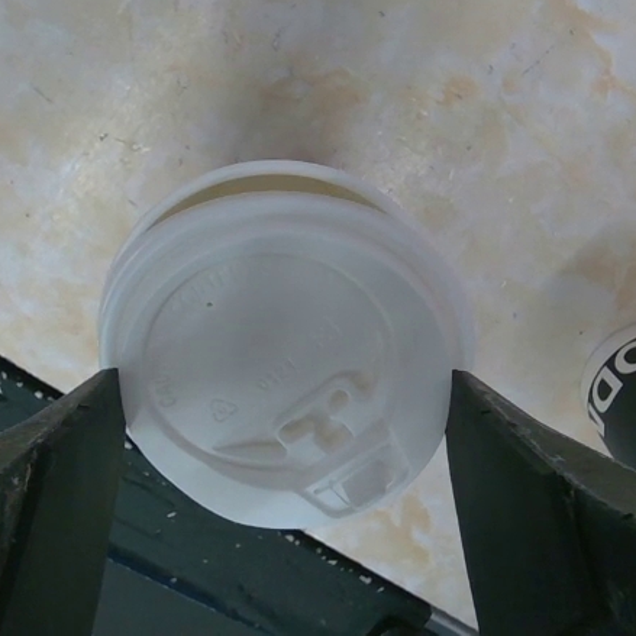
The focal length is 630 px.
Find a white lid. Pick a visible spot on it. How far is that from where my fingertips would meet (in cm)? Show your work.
Where the fingertips would meet: pixel (289, 379), depth ≈ 14.9 cm
White lid: pixel (286, 323), depth ≈ 13.9 cm
Forward = object depth - fingertip depth = 13.9 - 14.9 = -1.0 cm
Right of the fingertips ≈ 0.0 cm
Down from the fingertips ≈ -1.4 cm
Straight-line distance = √(forward² + right² + down²) = √((-1.0)² + 0.0² + (-1.4)²) = 1.7 cm
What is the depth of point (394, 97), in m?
0.245
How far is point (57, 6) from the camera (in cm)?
22.3
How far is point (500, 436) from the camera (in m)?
0.105
